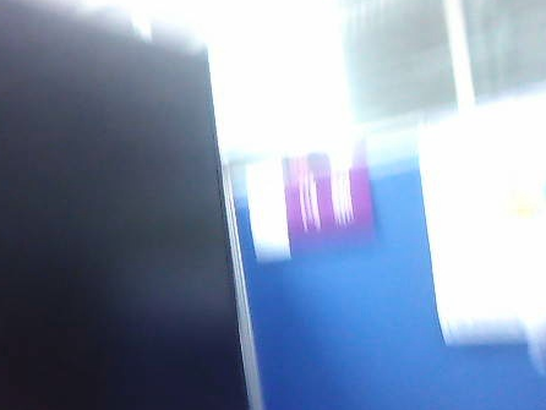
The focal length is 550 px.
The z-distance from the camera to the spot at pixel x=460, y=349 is 0.598 m.
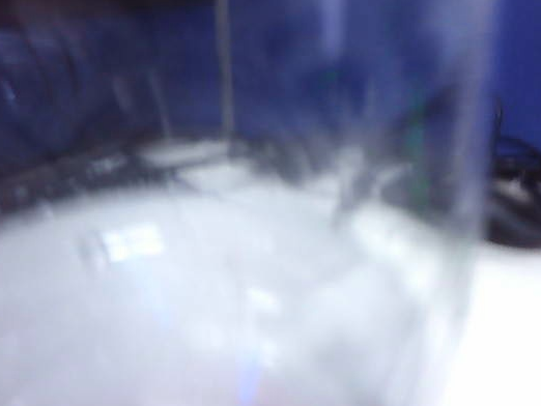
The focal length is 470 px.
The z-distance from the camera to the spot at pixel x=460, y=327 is 0.231 m.
